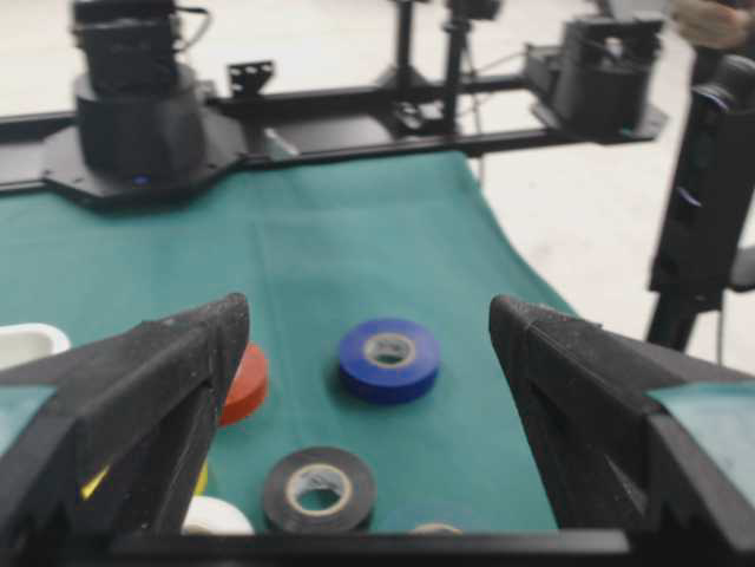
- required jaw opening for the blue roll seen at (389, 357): 71 millimetres
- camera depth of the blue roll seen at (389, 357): 569 millimetres
